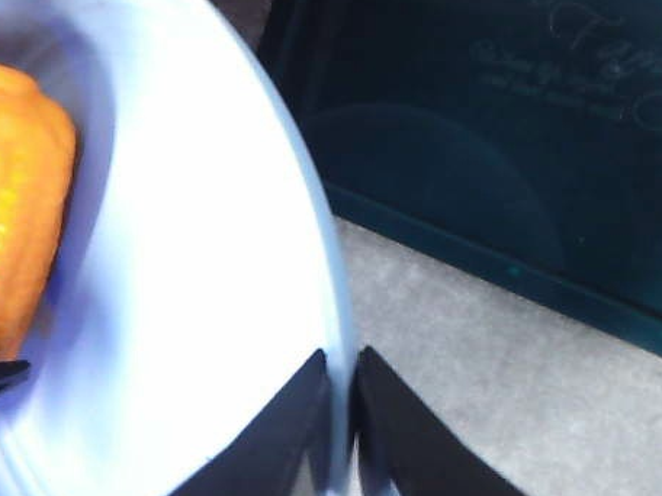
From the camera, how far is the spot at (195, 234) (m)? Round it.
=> About 0.15 meters.
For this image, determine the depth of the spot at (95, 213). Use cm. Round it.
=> Its depth is about 18 centimeters.
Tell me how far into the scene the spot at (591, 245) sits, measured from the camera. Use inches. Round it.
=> It's 8 inches away.
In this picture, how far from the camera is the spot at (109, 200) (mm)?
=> The depth is 171 millimeters.
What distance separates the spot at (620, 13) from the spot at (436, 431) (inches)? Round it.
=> roughly 7 inches
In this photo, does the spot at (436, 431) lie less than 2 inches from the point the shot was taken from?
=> no
